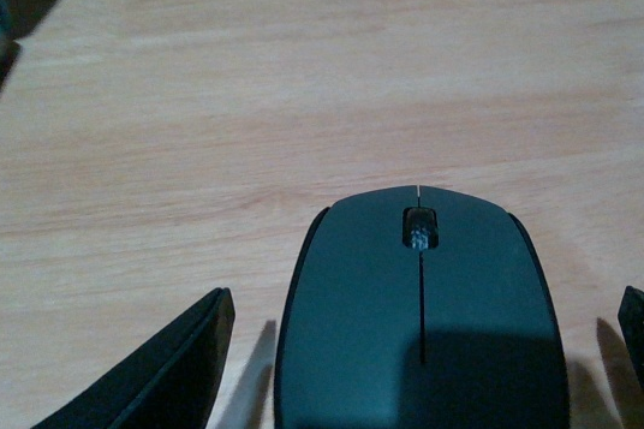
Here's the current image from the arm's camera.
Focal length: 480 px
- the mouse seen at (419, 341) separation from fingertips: 14 mm
